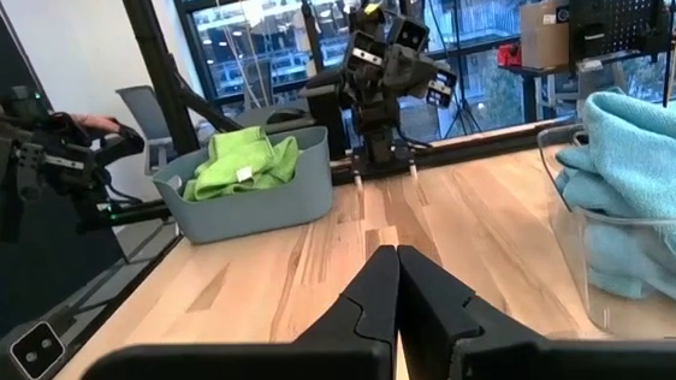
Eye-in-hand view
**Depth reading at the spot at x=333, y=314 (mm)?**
Roughly 66 millimetres.

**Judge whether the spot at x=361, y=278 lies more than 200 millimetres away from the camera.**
No.

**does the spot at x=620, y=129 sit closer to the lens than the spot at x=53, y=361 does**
Yes.

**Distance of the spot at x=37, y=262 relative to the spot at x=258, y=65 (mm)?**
Roughly 2247 millimetres.

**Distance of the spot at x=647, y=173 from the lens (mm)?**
Roughly 288 millimetres.

